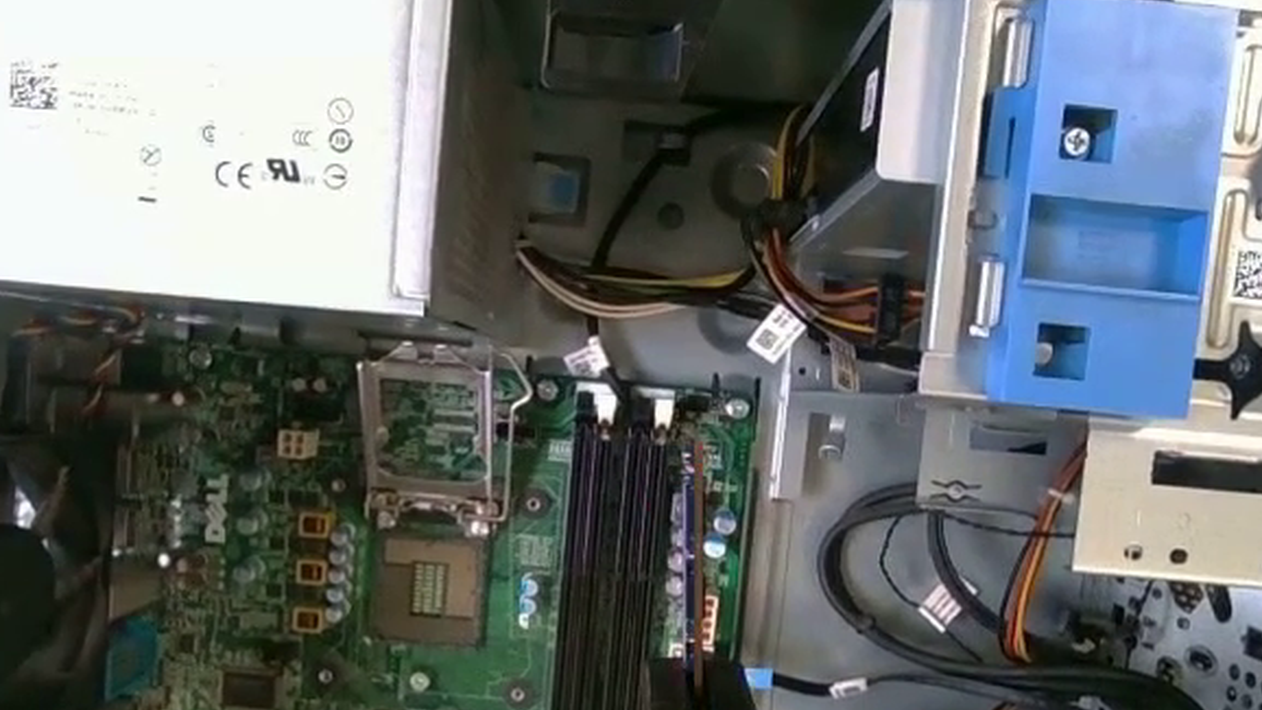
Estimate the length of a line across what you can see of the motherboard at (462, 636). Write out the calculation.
True span: about 23.4 cm
Opposite edges: (126, 622), (734, 649)
Span in the image = sqrt((734 - 126)^2 + (649 - 622)^2) = 609 px
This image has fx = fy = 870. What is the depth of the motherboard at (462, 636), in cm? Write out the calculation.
Depth = focal length * true span / span in the image = 870 * 23.4 / 609 = 33.4 cm
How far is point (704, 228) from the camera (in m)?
0.332
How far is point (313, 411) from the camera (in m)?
0.327
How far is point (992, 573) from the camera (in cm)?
34.5
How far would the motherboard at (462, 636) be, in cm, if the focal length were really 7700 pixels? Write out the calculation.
Depth = focal length * true span / span in the image = 7700 * 23.4 / 609 = 295.9 cm
